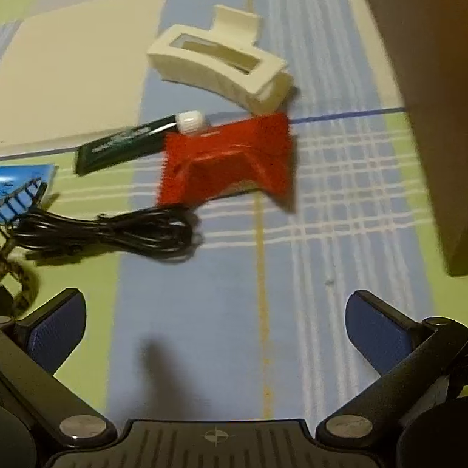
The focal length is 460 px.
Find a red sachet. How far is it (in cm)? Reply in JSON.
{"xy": [245, 154], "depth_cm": 21.2}
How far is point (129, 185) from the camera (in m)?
0.251
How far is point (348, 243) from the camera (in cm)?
20.5
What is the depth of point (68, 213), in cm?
24.8
